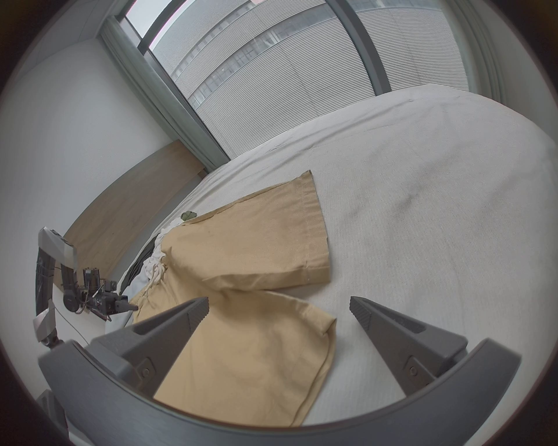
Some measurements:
Pixel 171,134 is farther from the camera than pixel 192,239 by 79 cm.
The direct distance between pixel 192,239 and pixel 217,290 works out to 20 cm.
The straight-line distance between pixel 171,134 and pixel 212,121 is 41 cm.
